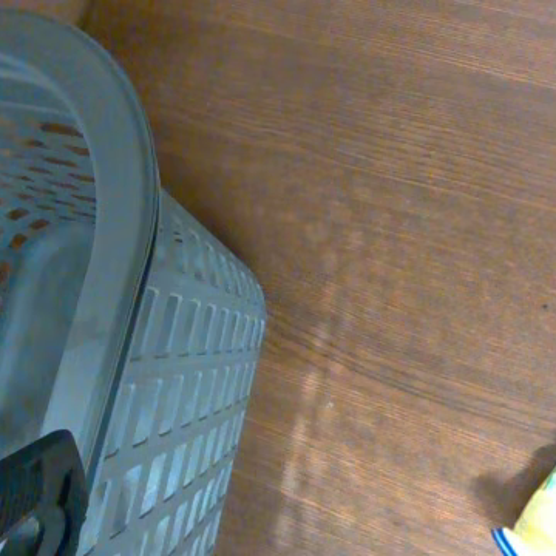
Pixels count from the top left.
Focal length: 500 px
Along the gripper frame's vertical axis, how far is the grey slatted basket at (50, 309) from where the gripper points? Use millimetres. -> down by 139 millimetres
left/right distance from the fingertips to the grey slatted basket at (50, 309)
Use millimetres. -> left by 243 millimetres
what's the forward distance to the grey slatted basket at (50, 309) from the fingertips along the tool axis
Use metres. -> 0.301 metres
